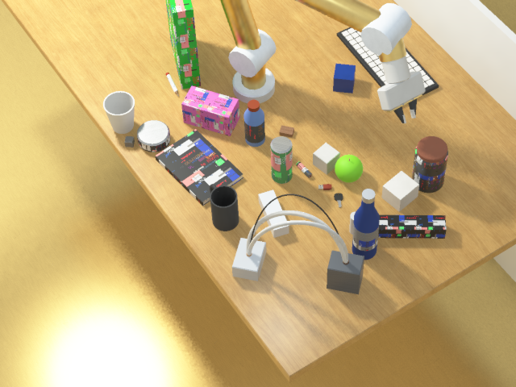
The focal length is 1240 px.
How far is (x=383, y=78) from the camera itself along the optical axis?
3.305 meters

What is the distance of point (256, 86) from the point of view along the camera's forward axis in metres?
3.263

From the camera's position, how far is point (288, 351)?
2853 millimetres

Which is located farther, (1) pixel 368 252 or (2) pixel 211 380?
(2) pixel 211 380

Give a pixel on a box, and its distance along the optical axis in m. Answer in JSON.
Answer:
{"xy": [400, 191], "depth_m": 3.045}

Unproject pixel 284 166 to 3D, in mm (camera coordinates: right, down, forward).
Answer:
(65, -67, 3069)

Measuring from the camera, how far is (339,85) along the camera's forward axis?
10.763ft

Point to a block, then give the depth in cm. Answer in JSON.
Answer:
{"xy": [343, 78], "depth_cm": 326.1}

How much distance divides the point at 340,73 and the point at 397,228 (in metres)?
0.500

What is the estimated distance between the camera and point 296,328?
2.888 metres

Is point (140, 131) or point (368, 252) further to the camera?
point (140, 131)

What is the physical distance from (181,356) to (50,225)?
2.060 feet

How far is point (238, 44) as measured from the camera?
10.353ft

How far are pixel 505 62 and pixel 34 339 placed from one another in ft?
5.092

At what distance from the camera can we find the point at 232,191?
301.0cm

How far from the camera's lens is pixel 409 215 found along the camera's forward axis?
301.7cm

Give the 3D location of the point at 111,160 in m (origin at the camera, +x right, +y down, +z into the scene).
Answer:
(-0.469, -0.107, 3.979)

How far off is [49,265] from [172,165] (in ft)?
2.557

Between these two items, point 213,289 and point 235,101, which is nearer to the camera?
point 235,101
